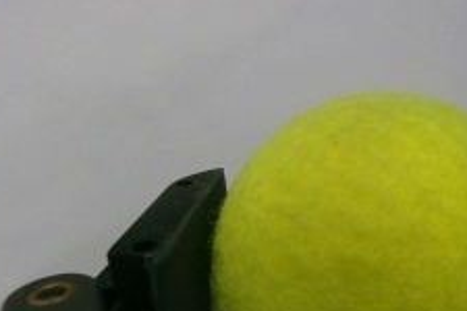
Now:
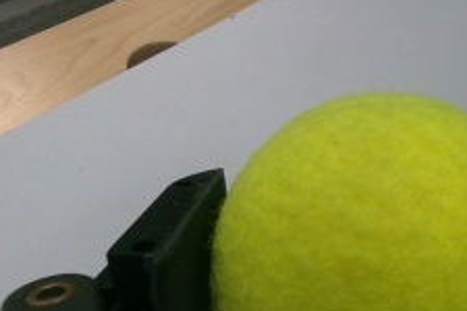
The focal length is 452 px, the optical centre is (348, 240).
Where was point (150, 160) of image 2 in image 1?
[90, 111]
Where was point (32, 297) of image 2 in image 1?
on the gripper
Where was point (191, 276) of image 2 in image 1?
on the gripper
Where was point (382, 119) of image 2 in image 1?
moved
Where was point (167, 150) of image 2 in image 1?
[117, 95]
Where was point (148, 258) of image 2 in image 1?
on the gripper
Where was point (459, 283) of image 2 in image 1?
moved
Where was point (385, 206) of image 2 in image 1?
moved
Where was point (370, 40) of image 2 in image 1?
out of view
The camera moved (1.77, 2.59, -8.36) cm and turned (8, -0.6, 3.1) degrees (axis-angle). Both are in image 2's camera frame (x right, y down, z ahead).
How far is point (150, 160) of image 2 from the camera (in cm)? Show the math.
Same point in image 1: (90, 111)
Lens distortion: small
With the camera's turn undone = (90, 111) rotated by (-8, 0.6, -3.1) degrees = (98, 191)
Shift in x = 98 - 150 = -52 px
Pixels from centre = 98 - 348 = -250 px
Depth = (focal length * move right - pixels from centre * move ahead) / shift = (452 * 1.77 - (-250) * (-8.36)) / (-52) = (800.04 - 2090) / (-52) = -1289.96 / (-52) = 24.8 cm
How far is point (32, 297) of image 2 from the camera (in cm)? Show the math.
Same point in image 1: it moves with the camera, so can't triangulate
Depth ≈ 7.3 cm
